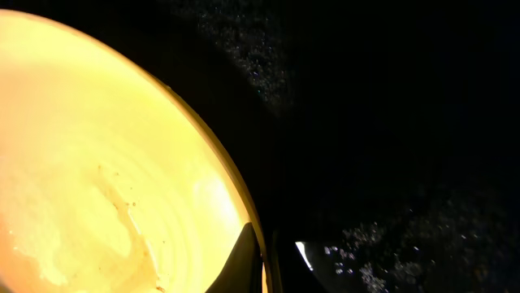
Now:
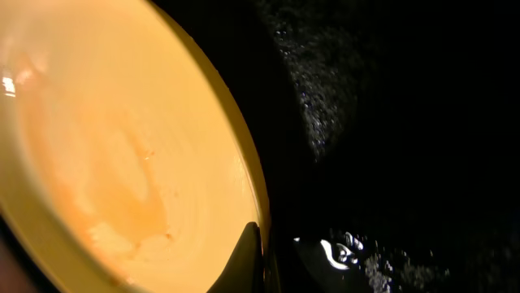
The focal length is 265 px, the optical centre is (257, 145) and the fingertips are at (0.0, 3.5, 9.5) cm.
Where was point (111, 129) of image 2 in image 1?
[84, 186]
